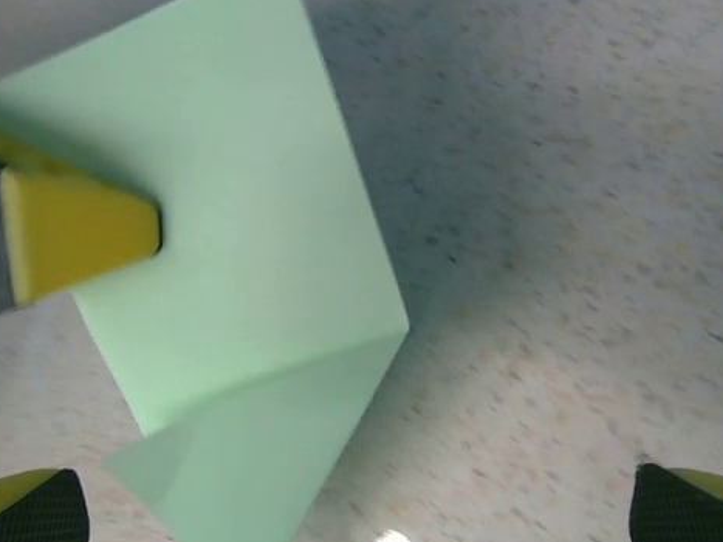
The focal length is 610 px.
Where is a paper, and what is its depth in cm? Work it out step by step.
Pixel: (250, 341)
Edges: (132, 22), (303, 515)
Size in the image = sqrt((303 - 132)^2 + (515 - 22)^2) = 522 px
Physical size: about 14.6 cm
Depth = focal length * physical size / size in the image = 610 * 14.6 / 522 = 17.1 cm
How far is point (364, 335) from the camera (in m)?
0.16
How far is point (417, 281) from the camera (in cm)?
22.3
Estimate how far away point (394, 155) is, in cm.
24.0
